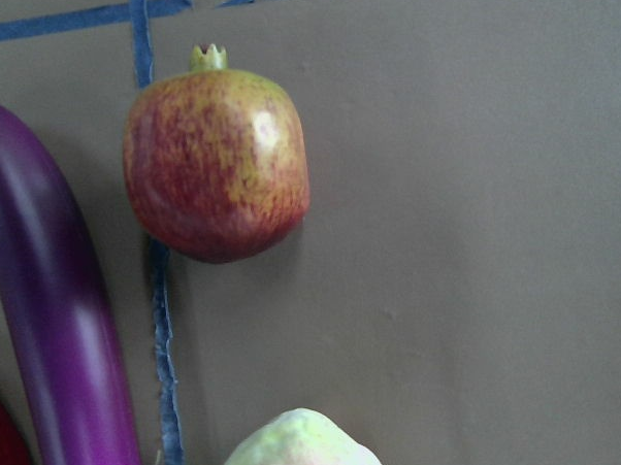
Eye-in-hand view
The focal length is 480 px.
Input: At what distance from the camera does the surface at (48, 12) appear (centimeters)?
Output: 25.0 cm
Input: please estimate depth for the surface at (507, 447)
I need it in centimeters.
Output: 21.4 cm
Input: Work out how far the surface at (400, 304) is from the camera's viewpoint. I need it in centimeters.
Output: 22.2 cm
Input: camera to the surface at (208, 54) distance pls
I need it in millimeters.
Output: 194 mm
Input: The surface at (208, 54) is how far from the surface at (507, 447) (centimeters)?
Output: 21.5 cm
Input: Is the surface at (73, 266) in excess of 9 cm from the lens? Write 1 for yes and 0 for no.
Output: 1
